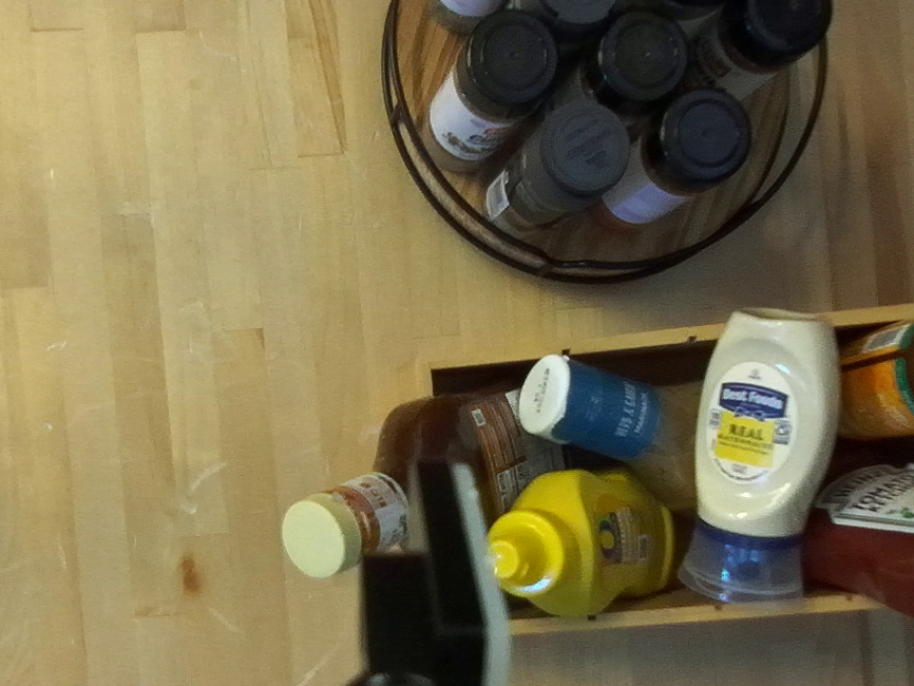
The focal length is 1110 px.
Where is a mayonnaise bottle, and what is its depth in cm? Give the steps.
Pixel: (770, 378)
Edge pixels: (744, 599), (782, 311)
Size in the image = √((782 − 744)² + (599 − 311)²) = 290 px
Physical size ≈ 13.8 cm
Depth = focal length × physical size / size in the image = 1110 × 13.8 / 290 = 52.8 cm
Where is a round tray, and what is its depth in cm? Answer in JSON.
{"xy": [581, 251], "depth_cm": 61.8}
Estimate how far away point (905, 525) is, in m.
0.500
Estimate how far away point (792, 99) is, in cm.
63.4
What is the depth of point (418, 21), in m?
0.610
